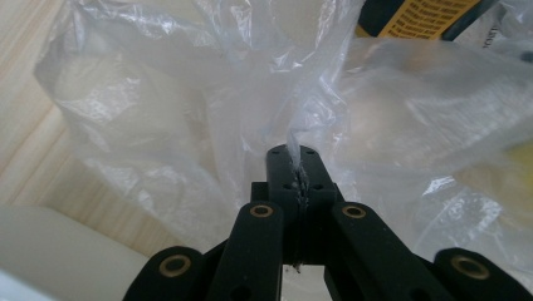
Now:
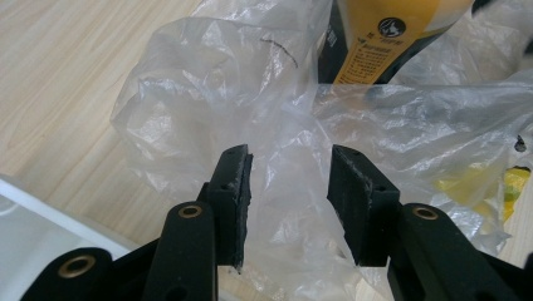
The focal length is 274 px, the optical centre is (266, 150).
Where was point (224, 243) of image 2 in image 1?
on the gripper
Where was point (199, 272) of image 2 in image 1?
on the gripper
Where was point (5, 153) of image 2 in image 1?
out of view
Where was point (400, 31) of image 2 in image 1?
moved
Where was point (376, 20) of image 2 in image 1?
moved
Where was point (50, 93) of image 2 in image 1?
out of view
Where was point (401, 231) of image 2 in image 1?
on the gripper
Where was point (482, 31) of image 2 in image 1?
out of view
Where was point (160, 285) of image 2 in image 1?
on the gripper
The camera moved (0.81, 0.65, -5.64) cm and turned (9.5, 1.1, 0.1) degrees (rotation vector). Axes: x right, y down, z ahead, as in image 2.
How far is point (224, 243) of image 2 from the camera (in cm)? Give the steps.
Same point in image 1: it moves with the camera, so can't triangulate
Depth by eye ≈ 7.7 cm
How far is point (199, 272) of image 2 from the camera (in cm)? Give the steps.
Same point in image 1: it moves with the camera, so can't triangulate
Depth by eye ≈ 5.0 cm
